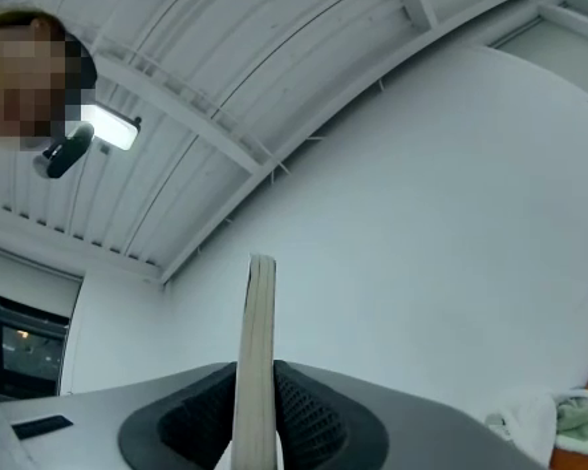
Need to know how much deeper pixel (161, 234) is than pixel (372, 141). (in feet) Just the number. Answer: 2.3
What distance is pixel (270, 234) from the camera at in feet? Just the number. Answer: 5.1
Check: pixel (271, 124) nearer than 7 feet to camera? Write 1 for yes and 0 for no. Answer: 1
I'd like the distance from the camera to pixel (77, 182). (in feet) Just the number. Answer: 4.0
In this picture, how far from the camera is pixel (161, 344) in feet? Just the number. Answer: 5.8
